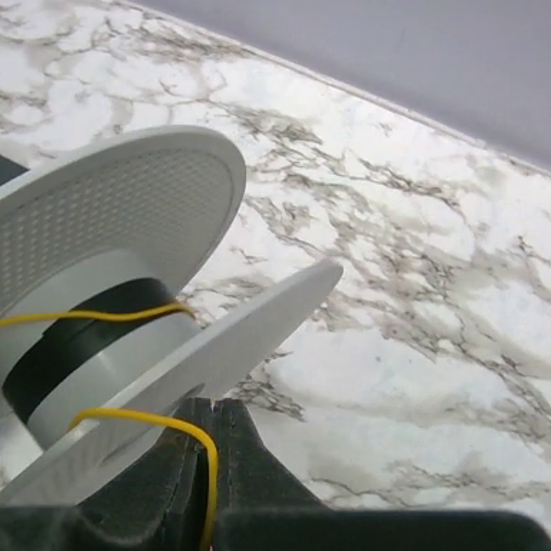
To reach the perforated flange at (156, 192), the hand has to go left.
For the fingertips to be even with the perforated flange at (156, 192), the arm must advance 9 cm.
